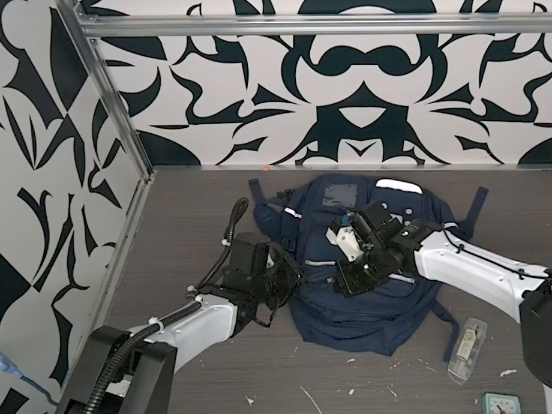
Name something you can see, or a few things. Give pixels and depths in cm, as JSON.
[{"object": "small green square clock", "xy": [497, 406], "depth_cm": 82.7}]
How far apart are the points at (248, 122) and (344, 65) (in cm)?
29.2
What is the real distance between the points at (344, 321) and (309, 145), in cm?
53.7
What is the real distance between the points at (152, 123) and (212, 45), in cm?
29.1
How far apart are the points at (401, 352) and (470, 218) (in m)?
0.408
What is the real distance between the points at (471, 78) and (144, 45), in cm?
75.7
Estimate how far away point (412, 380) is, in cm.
88.2
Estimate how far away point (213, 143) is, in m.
1.230
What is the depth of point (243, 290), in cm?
72.9
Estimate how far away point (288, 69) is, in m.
1.060
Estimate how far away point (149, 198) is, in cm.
121.5
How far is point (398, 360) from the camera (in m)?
0.904
